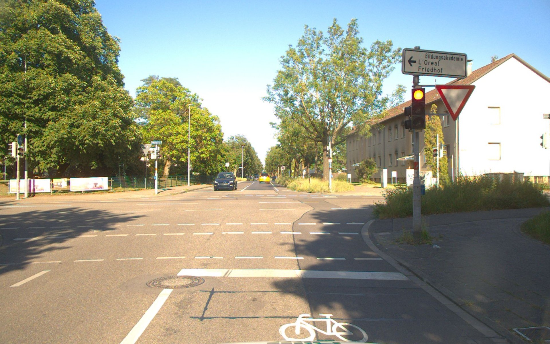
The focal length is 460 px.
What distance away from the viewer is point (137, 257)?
835 centimetres

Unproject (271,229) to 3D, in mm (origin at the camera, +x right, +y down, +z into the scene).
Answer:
(-213, 1472, 11916)

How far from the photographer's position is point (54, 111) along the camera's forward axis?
30.2 metres

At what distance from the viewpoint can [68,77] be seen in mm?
29659

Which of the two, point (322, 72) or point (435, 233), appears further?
point (322, 72)

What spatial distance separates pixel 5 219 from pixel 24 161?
19.3 m

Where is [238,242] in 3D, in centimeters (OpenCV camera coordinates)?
(-87, 148, 970)

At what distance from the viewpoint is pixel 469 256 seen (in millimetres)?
7931

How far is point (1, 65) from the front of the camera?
93.3 feet

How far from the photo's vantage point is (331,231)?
1157cm

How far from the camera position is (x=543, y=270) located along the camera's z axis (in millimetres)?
6677

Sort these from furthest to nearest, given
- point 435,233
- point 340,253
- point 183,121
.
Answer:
point 183,121 > point 435,233 > point 340,253

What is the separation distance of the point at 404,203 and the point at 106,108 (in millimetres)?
23452

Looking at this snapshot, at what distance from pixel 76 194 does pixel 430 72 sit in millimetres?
26860

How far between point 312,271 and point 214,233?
4.65 m

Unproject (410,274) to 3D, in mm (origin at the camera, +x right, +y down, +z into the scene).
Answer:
(1989, 1520, 7002)

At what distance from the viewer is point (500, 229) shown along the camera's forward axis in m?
10.1

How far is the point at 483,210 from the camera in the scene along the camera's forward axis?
1389 centimetres

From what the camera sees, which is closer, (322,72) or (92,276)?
(92,276)

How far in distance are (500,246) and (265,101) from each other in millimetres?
31385

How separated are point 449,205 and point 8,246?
11.9m

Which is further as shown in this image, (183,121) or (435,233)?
(183,121)

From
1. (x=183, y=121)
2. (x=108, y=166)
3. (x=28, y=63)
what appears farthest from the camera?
(x=183, y=121)
